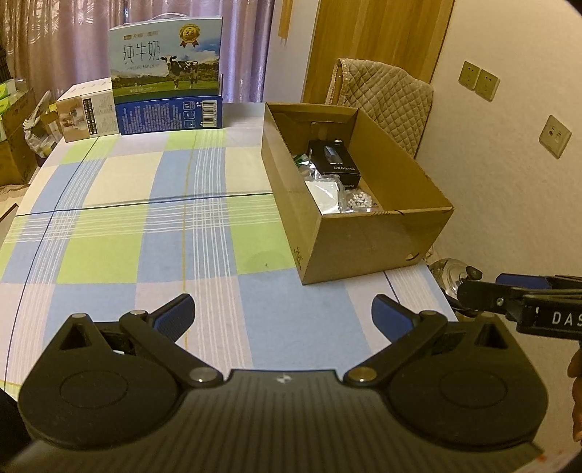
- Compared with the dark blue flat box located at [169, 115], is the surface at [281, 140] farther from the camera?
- no
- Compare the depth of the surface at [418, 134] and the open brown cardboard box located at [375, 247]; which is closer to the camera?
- the open brown cardboard box located at [375, 247]
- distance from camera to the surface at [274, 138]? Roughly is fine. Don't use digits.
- forty-four centimetres
